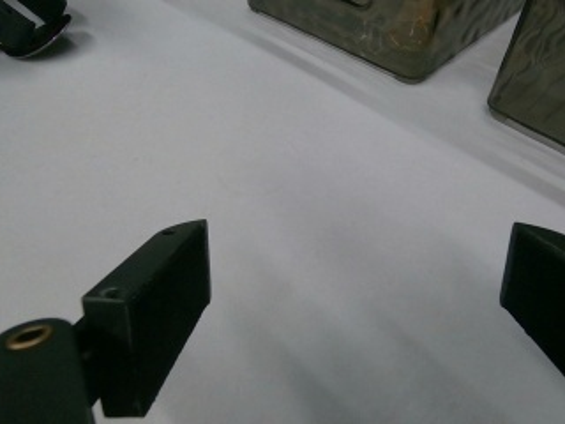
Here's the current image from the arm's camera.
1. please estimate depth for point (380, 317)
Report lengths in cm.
13.1 cm, roughly.
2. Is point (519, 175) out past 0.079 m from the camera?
yep
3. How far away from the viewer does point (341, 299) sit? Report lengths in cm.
It's about 13.7 cm away.
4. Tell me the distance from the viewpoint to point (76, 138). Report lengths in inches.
Approximately 8.2 in.
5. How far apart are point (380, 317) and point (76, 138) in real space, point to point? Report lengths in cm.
About 17.7 cm apart.
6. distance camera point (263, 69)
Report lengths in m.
Looks like 0.230 m.
